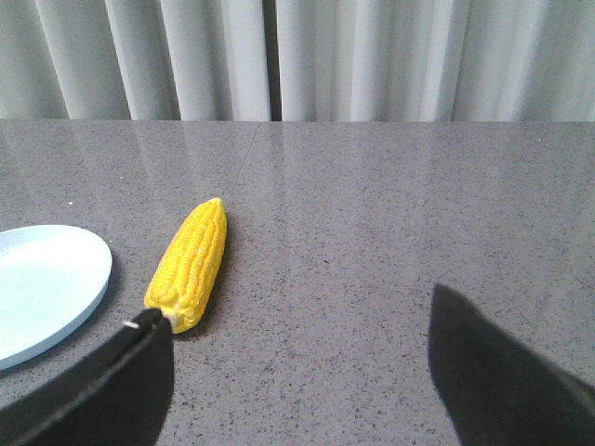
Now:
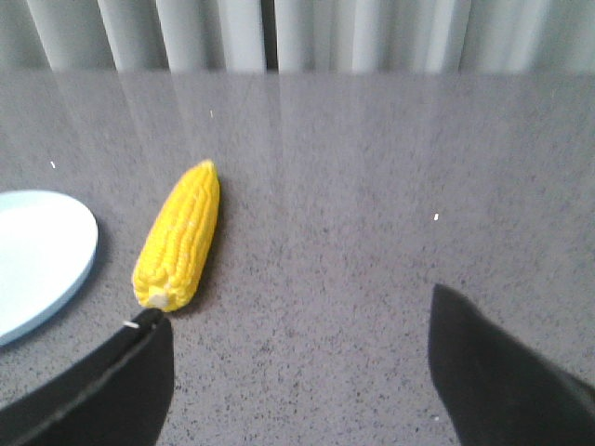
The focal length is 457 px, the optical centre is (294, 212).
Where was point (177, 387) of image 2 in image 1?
[183, 403]
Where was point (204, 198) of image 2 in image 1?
[213, 229]
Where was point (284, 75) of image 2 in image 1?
[287, 124]
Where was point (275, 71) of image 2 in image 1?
[279, 120]
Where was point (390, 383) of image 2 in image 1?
[387, 400]
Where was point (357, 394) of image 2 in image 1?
[356, 410]
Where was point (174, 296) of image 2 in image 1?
[183, 317]
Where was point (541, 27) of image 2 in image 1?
[525, 81]
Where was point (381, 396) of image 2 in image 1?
[379, 412]
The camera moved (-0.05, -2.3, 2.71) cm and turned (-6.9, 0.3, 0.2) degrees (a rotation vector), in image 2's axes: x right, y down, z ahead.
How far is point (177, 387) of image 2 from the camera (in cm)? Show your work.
In image 1: (183, 403)
Lens distortion: small
Corrected for the turn = (183, 403) rotated by (6.9, -0.3, -0.2) degrees = (186, 342)
Parallax in y = 342 - 387 = -45 px
Pixels from centre = 342 - 212 = 130 px
Depth = (focal length * move down - pixels from centre * move ahead) / parallax = (457 * (-2.3) - 130 * 2.71) / (-45) = (-1051.1 - 352.3) / (-45) = -1403.4 / (-45) = 31.2 cm
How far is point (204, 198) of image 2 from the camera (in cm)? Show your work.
In image 1: (213, 229)
Lens distortion: small
Corrected for the turn = (213, 229) rotated by (6.9, -0.3, -0.2) degrees = (210, 174)
Parallax in y = 174 - 198 = -24 px
Pixels from centre = 174 - 212 = -38 px
Depth = (focal length * move down - pixels from centre * move ahead) / parallax = (457 * (-2.3) - (-38) * 2.71) / (-24) = (-1051.1 - (-102.98)) / (-24) = -948.12 / (-24) = 39.5 cm
